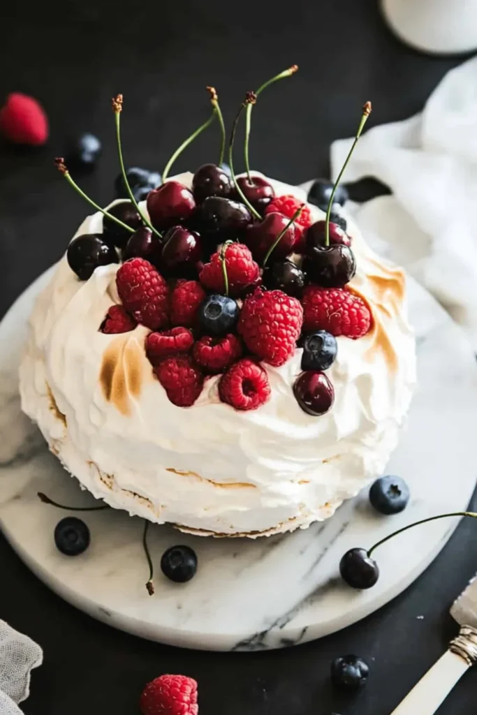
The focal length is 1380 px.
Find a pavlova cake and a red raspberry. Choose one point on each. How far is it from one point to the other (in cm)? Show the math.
Pavlova cake: at (220, 354), depth ≈ 52.8 cm
Red raspberry: at (271, 325), depth ≈ 52.5 cm
Gap in the image plane ≈ 2.2 cm
Depth gap = 52.8 − 52.5 = 0.3 cm
Total distance = √(gap in the image plane² + depth gap²) = √(2.2² + 0.3²) = 2.2 cm
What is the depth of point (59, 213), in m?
0.710
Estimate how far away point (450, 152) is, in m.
0.716
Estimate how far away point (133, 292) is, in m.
0.540
